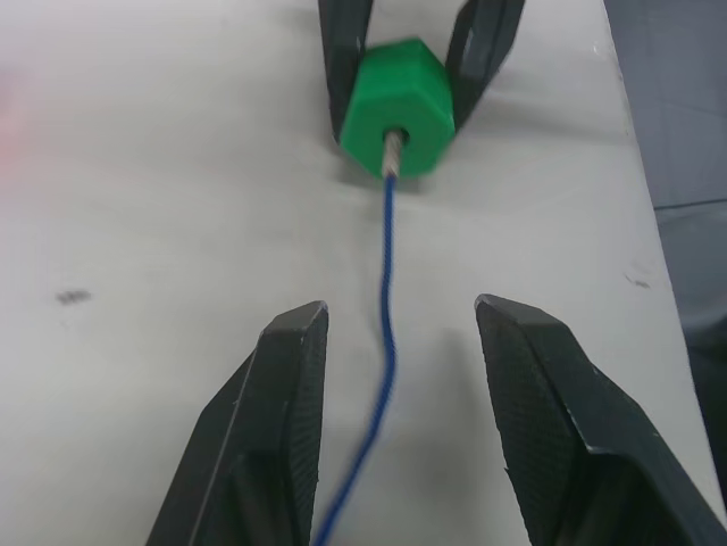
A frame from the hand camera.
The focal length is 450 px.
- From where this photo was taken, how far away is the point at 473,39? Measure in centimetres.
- ~12.9 cm.
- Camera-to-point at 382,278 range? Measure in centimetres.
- ~12.7 cm.
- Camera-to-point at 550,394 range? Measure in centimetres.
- ~6.3 cm.
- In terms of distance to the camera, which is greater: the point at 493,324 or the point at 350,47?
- The point at 350,47.
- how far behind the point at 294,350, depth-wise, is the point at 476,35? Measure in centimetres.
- ~5.8 cm.
